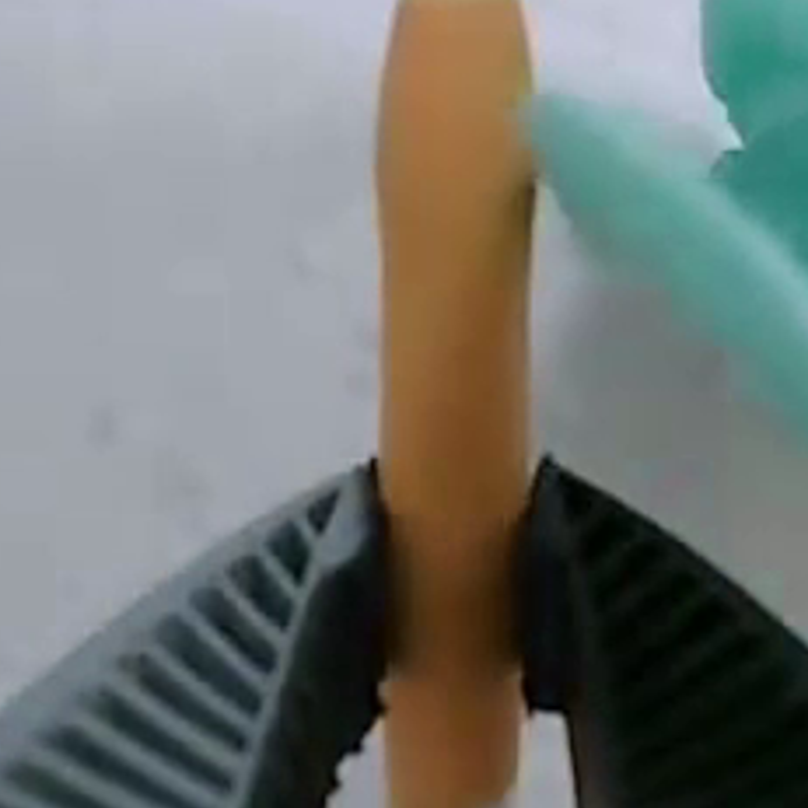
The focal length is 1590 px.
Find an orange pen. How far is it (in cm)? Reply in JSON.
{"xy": [452, 201], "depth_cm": 11.9}
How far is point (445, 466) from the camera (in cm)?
12.4
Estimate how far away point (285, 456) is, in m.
0.261
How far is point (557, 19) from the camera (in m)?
0.250
